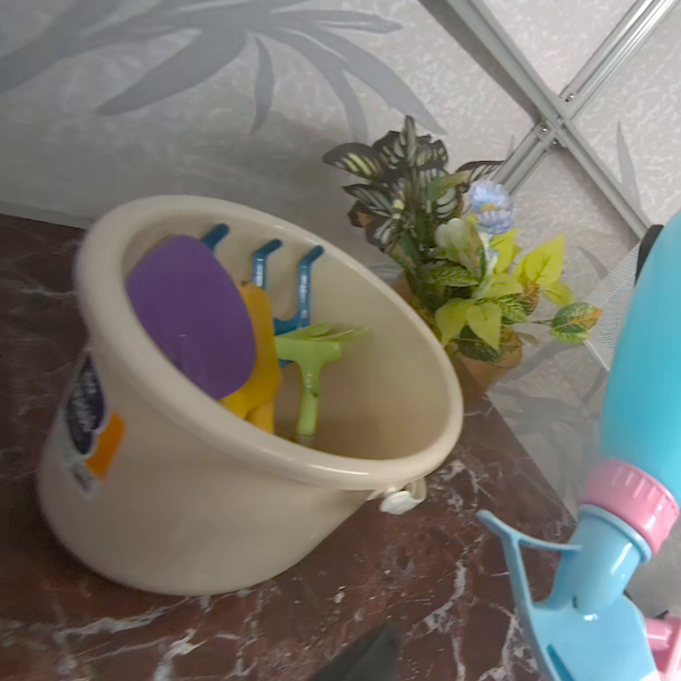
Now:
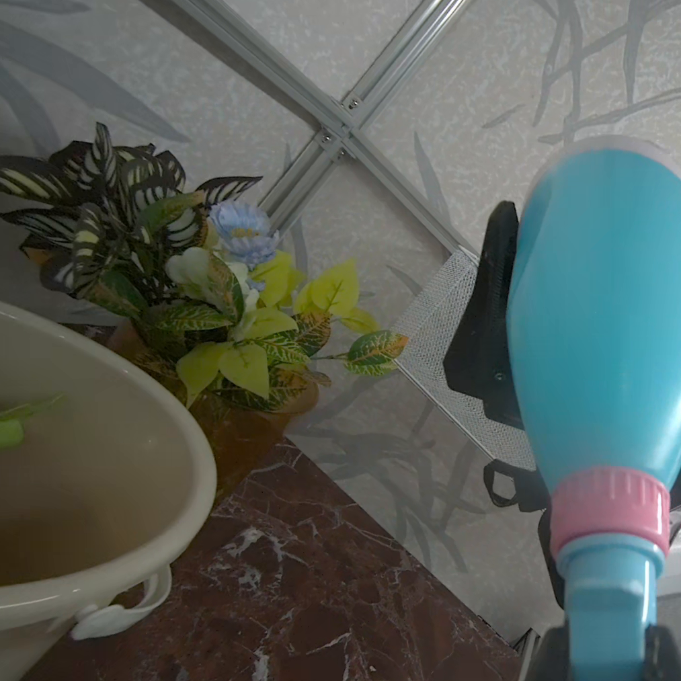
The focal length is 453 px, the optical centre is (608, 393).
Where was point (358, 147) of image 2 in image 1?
[568, 137]
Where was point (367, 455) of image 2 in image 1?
[541, 417]
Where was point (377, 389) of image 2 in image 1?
[557, 359]
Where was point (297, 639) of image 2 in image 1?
[485, 561]
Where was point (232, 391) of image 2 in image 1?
[467, 342]
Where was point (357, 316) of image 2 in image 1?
[557, 289]
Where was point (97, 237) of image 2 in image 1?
[403, 205]
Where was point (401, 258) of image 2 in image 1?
[592, 240]
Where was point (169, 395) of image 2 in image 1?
[434, 337]
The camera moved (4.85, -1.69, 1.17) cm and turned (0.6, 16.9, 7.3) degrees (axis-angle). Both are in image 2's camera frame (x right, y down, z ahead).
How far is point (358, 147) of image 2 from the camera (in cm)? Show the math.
In image 1: (568, 137)
Lens distortion: small, but non-square pixels can throw off triangulation
Estimated depth ≈ 68.9 cm
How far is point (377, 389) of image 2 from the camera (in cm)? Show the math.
In image 1: (557, 359)
Lens distortion: small
Corrected for the turn = (557, 359) rotated by (-0.6, -16.9, -7.3) degrees = (409, 377)
Disparity in x = 409 - 377 = 32 px
Pixels from centre = 409 - 608 = -199 px
Depth = (focal length * move right - pixels from centre * move ahead) / disparity = (453 * 4.85 - (-199) * 1.17) / 32 = (2197.05 - (-232.83)) / 32 = 2429.88 / 32 = 75.9 cm
